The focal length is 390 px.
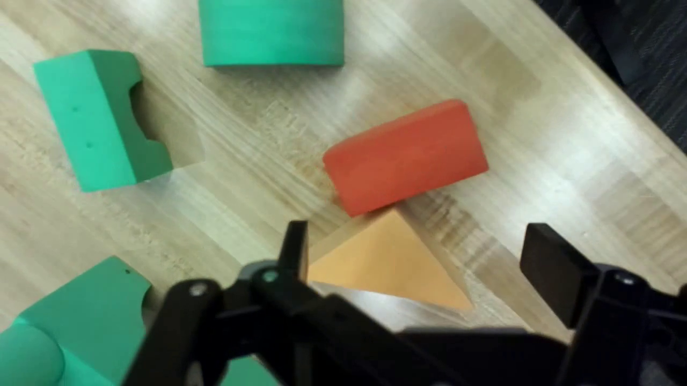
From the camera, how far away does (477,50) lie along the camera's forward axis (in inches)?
8.43

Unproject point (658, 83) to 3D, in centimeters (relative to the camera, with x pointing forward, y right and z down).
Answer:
(108.3, 86.5, -30.2)

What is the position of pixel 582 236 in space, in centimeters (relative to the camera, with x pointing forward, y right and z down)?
(23.6, 14.3, 2.6)

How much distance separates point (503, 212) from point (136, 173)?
21.6 cm

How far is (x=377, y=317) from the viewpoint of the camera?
27.0 cm

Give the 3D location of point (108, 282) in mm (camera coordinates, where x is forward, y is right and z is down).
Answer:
(262, -156, 59)

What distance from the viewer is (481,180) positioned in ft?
0.77

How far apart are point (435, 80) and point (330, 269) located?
0.12 m

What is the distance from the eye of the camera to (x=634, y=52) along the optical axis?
3.384 feet

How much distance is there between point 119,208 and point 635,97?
1305 mm

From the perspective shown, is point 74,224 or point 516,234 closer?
point 516,234

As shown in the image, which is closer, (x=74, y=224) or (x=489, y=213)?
(x=489, y=213)

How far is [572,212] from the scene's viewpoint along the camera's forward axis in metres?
0.23

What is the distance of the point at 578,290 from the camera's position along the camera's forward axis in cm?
12.4

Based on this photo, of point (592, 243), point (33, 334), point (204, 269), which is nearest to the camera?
point (33, 334)

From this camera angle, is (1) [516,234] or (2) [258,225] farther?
(2) [258,225]

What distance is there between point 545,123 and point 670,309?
133 mm

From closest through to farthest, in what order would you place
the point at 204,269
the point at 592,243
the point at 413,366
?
the point at 413,366
the point at 592,243
the point at 204,269

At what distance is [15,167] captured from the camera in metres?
0.27

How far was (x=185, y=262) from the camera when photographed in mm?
277

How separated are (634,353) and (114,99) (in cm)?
24.7

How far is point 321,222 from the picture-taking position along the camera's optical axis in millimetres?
255

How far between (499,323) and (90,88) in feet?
0.92
